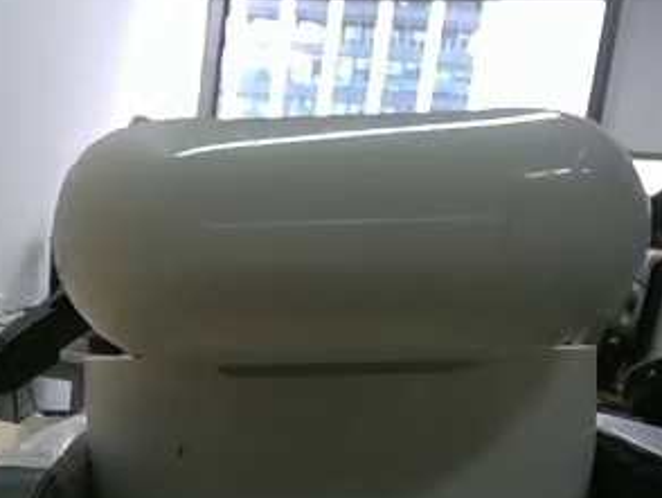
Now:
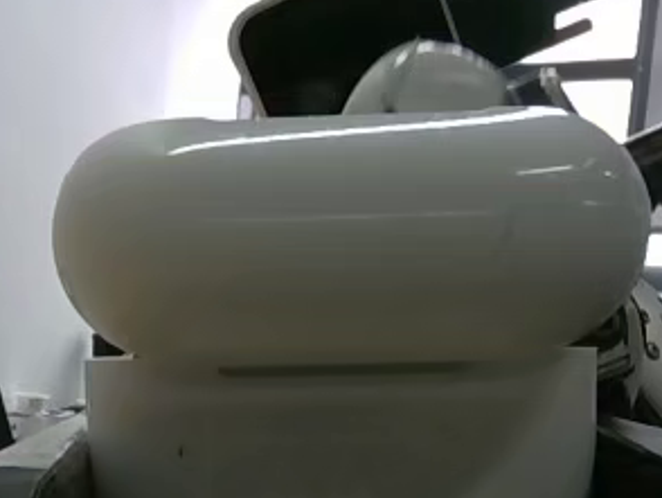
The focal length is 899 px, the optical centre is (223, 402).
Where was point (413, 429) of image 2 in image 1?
moved
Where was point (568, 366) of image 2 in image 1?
on the gripper
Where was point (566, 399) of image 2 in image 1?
on the gripper
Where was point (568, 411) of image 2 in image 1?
on the gripper
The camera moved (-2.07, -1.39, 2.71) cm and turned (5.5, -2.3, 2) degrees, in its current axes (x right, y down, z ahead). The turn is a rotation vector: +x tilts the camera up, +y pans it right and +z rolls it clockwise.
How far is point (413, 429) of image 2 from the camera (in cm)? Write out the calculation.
Same point in image 1: it moved, so can't triangulate
Depth by eye ≈ 8.6 cm
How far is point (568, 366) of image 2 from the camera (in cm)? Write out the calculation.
Same point in image 1: it moves with the camera, so can't triangulate
Depth by eye ≈ 8.5 cm
